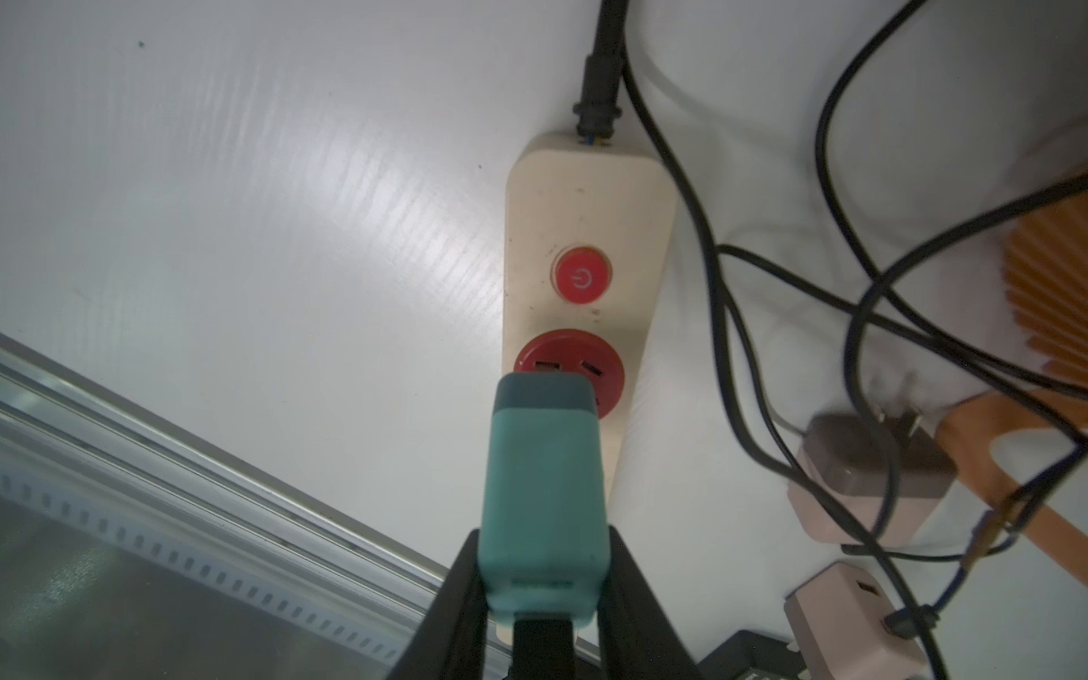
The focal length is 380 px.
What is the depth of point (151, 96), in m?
0.122
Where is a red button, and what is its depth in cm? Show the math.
Pixel: (579, 277)
Edges: (556, 288), (608, 262)
Size in pixels = sqrt((608 - 556)**2 + (288 - 262)**2) = 58 px
Physical size ~ 1.6 cm
Depth = focal length * physical size / size in pixels = 380 * 1.6 / 58 = 10.5 cm
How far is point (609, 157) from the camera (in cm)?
9.4
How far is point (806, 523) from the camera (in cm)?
16.2
